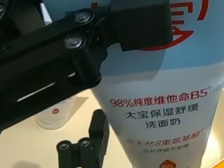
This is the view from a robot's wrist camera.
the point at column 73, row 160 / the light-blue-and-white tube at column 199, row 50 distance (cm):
8
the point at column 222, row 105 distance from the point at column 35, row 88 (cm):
40
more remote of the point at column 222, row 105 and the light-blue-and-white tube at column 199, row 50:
point at column 222, row 105
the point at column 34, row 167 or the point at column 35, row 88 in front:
point at column 35, row 88
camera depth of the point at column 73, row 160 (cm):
15
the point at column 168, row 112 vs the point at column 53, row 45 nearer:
point at column 53, row 45
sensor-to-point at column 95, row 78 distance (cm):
10
